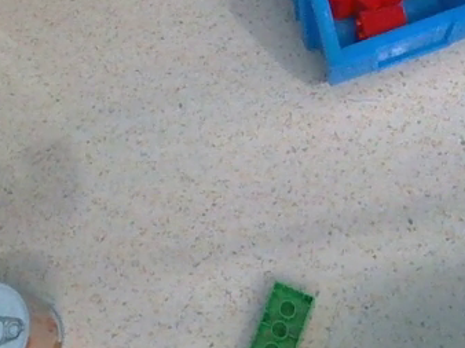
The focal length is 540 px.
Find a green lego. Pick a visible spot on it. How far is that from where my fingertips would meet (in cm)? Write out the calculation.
Where the fingertips would meet: pixel (201, 301), depth ≈ 9.3 cm
Green lego: pixel (286, 311), depth ≈ 40.0 cm
Forward = object depth - fingertip depth = 40.0 - 9.3 = 30.7 cm
Right of the fingertips ≈ 6.8 cm
Down from the fingertips ≈ 12.0 cm
Straight-line distance = √(forward² + right² + down²) = √(30.7² + 6.8² + 12.0²) = 33.7 cm
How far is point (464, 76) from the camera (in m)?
0.482
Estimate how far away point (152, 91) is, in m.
0.550
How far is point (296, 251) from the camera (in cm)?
43.8
